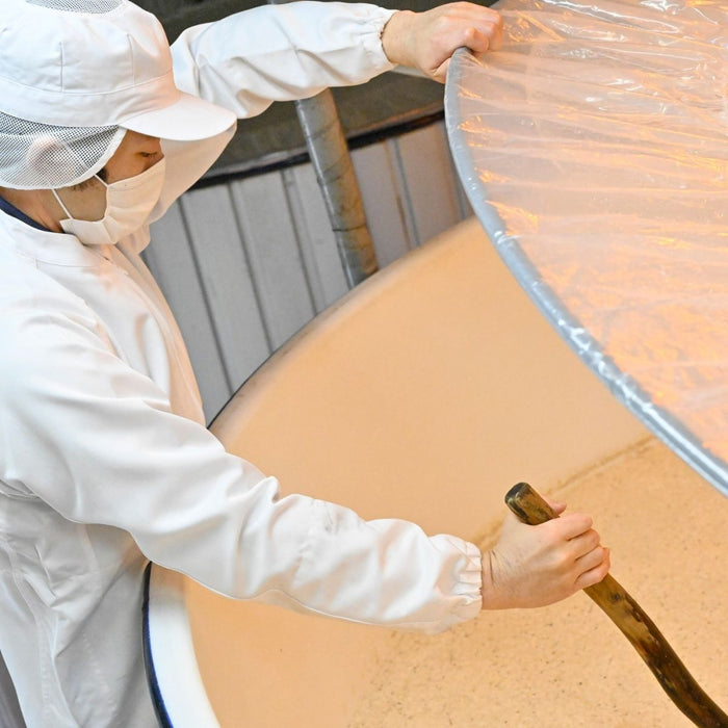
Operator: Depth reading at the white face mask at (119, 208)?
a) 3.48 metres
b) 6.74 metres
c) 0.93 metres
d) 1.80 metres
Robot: d
